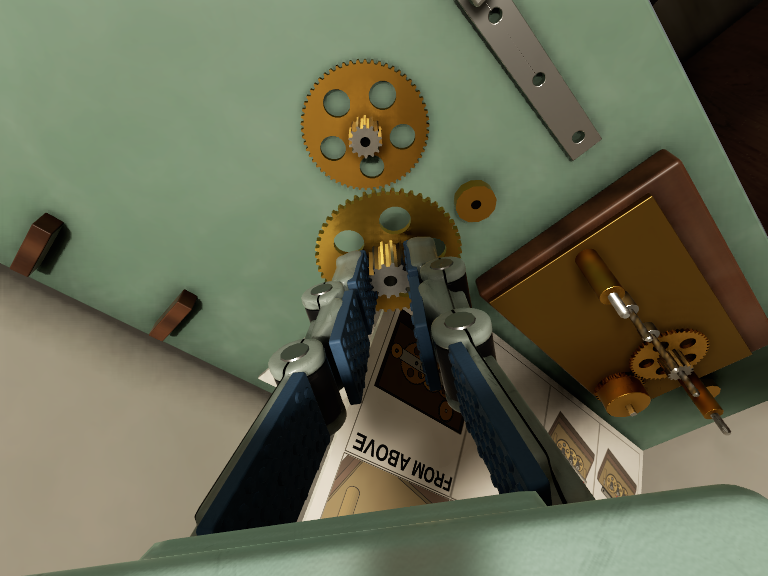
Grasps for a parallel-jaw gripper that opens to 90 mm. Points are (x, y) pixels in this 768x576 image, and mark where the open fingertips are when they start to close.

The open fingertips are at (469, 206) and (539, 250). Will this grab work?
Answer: No

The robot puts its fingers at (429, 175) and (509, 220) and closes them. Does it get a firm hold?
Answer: Yes

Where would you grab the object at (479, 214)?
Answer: [[439, 210], [507, 180]]

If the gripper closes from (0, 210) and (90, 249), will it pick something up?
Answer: Yes

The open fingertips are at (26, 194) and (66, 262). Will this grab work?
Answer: No

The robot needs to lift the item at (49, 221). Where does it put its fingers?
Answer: [[13, 227], [67, 255]]

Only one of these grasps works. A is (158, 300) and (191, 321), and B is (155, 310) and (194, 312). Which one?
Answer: A

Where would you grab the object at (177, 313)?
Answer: [[154, 300], [195, 321]]

